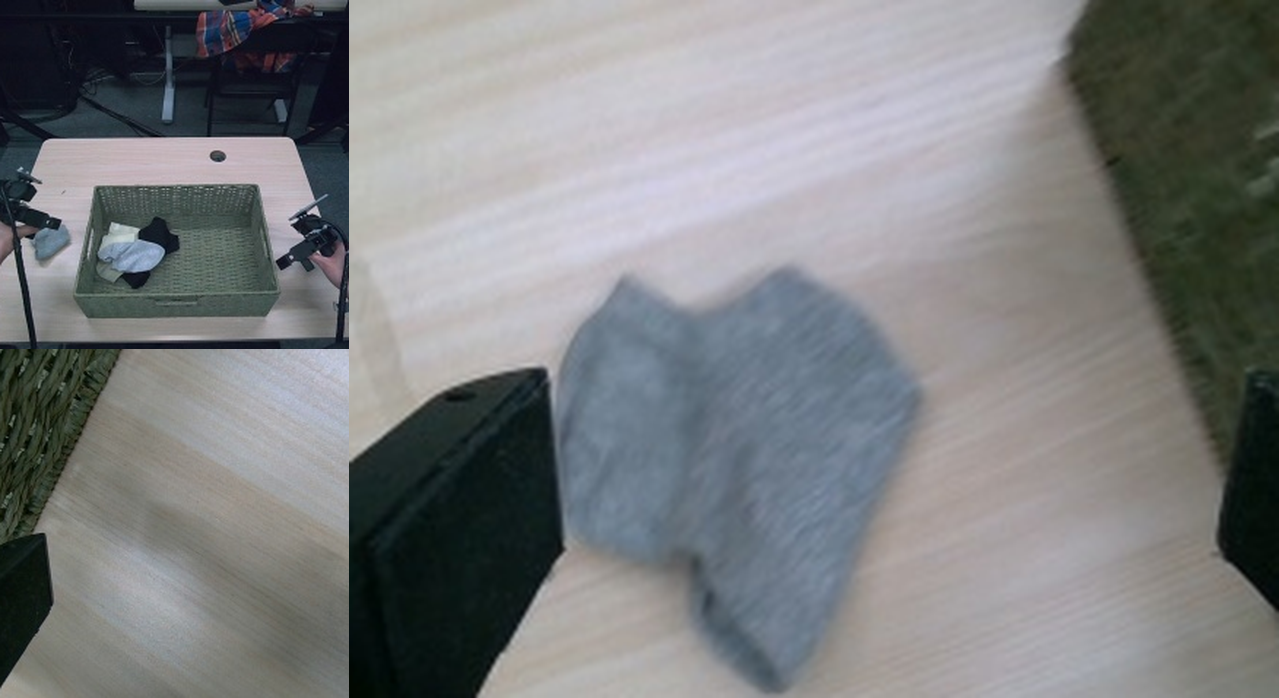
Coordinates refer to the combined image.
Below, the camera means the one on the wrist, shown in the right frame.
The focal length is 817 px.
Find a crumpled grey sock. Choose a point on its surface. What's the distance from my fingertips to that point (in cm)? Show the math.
Where the fingertips would meet: at (913, 428), depth ≈ 11.2 cm
Crumpled grey sock: at (737, 456), depth ≈ 21.1 cm
Ahead = object depth - fingertip depth = 21.1 - 11.2 = 9.9 cm
Right of the fingertips ≈ -3.7 cm
Down from the fingertips ≈ 0.9 cm
Total distance = sqrt(ahead^2 + right^2 + down^2) = sqrt(9.9^2 + (-3.7)^2 + 0.9^2) = 10.6 cm
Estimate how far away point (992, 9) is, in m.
0.23
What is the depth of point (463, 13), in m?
0.23
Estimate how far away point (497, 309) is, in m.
0.22
